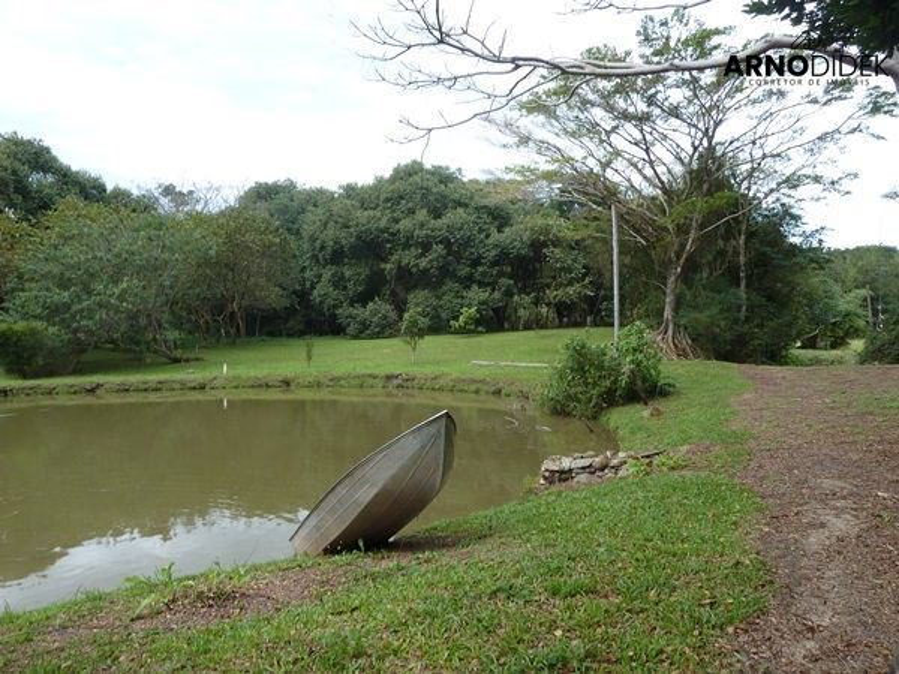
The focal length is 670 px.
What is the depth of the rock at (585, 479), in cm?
827.7
